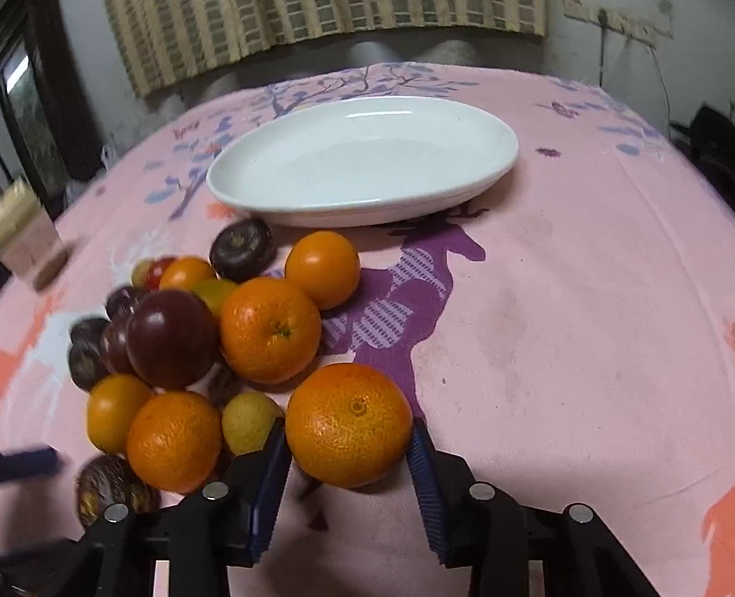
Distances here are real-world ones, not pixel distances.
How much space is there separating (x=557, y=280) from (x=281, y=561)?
18.4cm

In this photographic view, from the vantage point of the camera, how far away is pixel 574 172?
242mm

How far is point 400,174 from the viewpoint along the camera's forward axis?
25.6cm

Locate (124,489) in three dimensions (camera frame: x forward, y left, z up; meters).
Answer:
(0.096, 0.098, -0.074)

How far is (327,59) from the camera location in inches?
36.06

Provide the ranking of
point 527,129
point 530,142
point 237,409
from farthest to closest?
point 527,129 → point 530,142 → point 237,409

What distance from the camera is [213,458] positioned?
10.7 cm

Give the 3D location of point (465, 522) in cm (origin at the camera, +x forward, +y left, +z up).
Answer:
(6.4, -2.3, -5.1)

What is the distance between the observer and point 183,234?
0.253m

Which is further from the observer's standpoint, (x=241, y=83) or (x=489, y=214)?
(x=241, y=83)

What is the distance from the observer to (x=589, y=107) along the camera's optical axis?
0.385 m

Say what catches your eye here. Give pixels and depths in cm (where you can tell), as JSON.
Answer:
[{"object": "dark wrinkled fruit", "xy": [112, 490], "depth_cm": 9.3}, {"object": "empty white oval plate", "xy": [365, 159], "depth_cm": 28.2}, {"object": "cream lid", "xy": [23, 232]}, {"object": "lone orange", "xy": [349, 426], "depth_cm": 9.4}]

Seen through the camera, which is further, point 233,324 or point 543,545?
point 233,324

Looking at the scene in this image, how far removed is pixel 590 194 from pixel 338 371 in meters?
0.239

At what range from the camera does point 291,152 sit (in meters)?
0.318

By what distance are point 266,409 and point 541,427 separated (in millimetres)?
108

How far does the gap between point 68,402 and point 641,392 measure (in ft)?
1.072

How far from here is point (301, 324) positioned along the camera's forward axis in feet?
0.440
